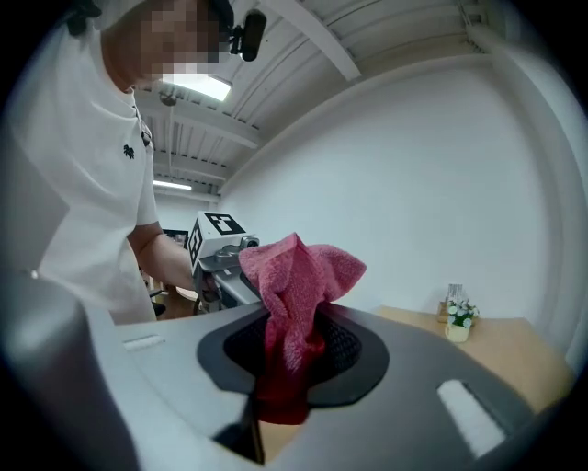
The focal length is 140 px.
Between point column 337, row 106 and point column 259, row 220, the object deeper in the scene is point column 259, row 220.
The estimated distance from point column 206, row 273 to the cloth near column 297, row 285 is 0.14 m.
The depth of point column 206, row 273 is 0.16 m.
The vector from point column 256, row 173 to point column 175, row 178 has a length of 3.49 m.
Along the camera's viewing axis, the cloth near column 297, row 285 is 0.09 m out.
